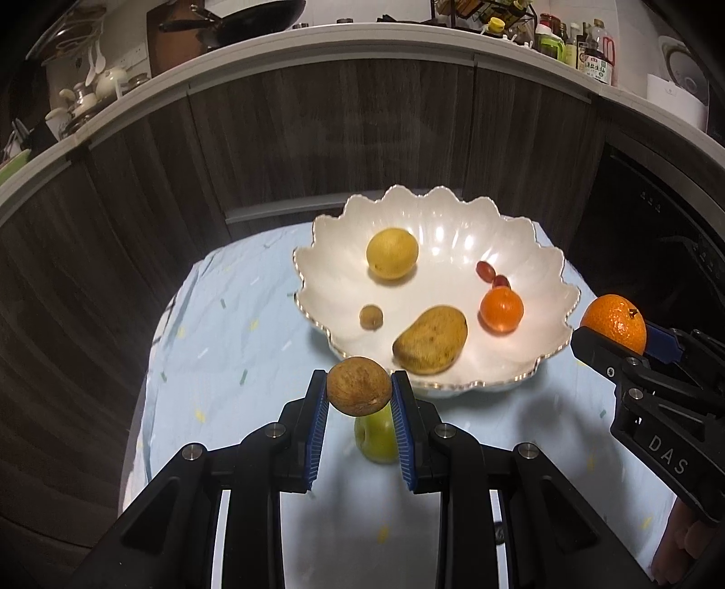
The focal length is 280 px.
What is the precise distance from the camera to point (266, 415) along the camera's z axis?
21.8 cm

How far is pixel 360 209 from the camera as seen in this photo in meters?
0.33

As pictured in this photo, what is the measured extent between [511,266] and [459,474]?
1.001ft

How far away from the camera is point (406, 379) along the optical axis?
0.11 metres

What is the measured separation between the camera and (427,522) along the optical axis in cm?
15.6

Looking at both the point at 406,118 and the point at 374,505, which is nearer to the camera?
the point at 374,505

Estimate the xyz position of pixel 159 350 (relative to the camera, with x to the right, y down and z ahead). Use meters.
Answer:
(-0.229, 0.048, 0.258)

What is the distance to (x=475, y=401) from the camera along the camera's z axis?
0.721 ft

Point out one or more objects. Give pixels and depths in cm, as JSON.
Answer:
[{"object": "small brown fruit", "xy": [370, 317], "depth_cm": 26.0}, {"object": "round brown fruit", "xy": [358, 385], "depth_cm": 10.6}, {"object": "mango", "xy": [431, 340], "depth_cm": 21.7}, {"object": "white scalloped bowl", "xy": [535, 271], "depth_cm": 27.1}, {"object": "lemon", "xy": [391, 253], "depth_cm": 28.0}, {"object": "light blue cloth", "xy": [217, 344], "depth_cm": 26.9}]

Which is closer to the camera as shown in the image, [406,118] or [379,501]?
[379,501]

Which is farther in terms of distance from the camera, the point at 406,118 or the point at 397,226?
the point at 406,118

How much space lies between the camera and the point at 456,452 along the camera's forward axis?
63mm

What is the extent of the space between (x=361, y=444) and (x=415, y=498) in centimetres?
6.2

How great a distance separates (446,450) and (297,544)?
0.17m

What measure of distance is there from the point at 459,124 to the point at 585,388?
1.784 feet

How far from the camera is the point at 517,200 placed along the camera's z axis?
2.007ft

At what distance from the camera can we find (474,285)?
30.4cm

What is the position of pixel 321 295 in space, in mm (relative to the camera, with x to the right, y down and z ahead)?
(-35, -12, 263)
